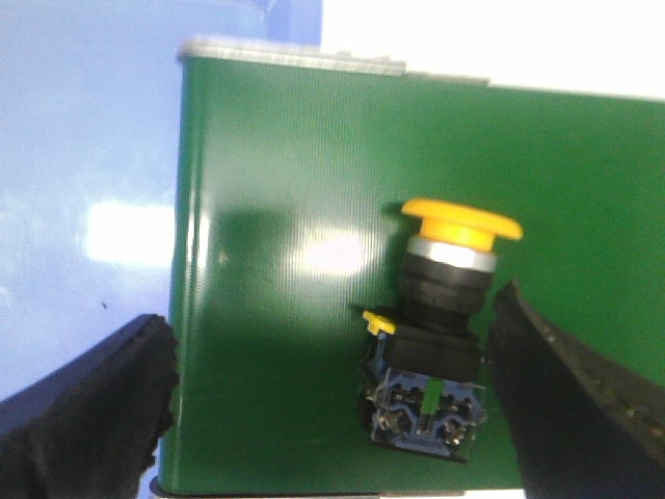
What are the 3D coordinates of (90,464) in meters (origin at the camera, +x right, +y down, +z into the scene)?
(-0.039, 0.038, 0.083)

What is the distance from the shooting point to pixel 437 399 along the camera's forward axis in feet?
0.509

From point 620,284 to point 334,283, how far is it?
11.1cm

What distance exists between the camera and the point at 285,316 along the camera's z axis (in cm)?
18.2

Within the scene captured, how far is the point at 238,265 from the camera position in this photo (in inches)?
7.09

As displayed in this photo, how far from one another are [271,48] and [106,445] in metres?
0.136

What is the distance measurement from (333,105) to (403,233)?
0.174ft

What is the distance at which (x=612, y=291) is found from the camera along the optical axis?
0.648 feet

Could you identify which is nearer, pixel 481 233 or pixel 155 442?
pixel 155 442

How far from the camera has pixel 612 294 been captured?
0.197m

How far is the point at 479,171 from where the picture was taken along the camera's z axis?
0.191 meters

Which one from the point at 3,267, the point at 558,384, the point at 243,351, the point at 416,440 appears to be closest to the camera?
the point at 558,384

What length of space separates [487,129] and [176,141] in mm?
140

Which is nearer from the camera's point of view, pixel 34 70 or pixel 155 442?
pixel 155 442

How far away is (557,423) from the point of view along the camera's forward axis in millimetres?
89

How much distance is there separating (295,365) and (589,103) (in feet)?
0.488

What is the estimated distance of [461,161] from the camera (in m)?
0.190

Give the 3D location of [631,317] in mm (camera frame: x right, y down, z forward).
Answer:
(115, 35, 198)

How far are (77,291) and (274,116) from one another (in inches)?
5.11

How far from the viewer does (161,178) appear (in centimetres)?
23.8

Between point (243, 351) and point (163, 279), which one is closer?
point (243, 351)

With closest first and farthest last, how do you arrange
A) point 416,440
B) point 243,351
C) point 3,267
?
point 416,440
point 243,351
point 3,267

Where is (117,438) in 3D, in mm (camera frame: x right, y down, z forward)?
(-38, 37, 91)
